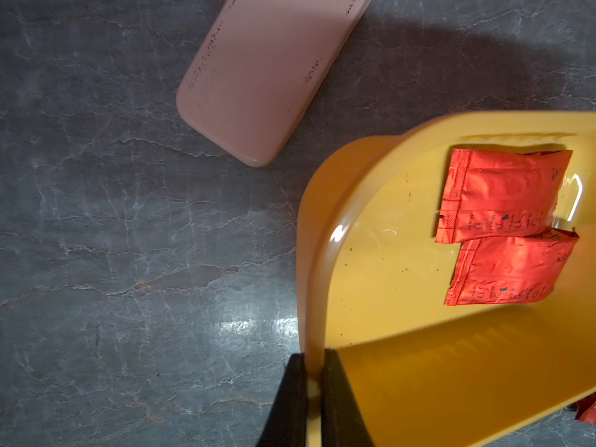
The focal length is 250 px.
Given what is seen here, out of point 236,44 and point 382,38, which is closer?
point 236,44

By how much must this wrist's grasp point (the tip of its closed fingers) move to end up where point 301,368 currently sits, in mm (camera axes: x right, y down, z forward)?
(-5, -6, -15)

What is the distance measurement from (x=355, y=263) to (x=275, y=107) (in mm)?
103

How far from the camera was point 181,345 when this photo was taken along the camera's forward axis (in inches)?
7.82

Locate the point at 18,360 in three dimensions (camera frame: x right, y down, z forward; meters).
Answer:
(-0.201, 0.092, 0.196)

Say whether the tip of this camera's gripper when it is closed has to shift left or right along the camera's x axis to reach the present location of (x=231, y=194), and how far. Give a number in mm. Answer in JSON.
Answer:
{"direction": "left", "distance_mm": 55}

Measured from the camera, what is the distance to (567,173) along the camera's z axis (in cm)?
16.6

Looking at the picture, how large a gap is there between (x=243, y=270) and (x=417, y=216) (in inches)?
5.07

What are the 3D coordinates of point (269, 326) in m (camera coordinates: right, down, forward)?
(-0.021, 0.075, 0.199)

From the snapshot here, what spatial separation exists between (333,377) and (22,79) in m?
0.254

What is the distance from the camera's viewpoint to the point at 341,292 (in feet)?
0.505

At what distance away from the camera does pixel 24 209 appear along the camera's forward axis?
185mm

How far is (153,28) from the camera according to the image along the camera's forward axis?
17.6 centimetres

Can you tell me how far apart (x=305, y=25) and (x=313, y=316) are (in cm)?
15.8

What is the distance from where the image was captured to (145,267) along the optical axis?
192 mm

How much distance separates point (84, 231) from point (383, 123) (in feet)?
0.751

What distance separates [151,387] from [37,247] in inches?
4.90

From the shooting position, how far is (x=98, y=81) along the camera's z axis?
0.178 m

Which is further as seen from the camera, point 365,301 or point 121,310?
point 121,310

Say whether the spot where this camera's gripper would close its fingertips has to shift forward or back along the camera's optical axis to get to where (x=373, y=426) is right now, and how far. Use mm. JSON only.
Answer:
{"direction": "forward", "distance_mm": 41}

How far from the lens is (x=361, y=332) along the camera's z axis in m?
0.167

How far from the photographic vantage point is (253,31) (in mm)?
151

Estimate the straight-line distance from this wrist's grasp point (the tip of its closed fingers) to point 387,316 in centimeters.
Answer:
9.3

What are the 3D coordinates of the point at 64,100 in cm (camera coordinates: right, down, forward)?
(-15.7, -7.8, 17.9)
